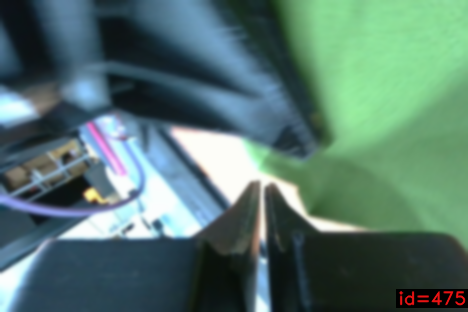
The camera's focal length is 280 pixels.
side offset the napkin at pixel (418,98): Right by 5 cm
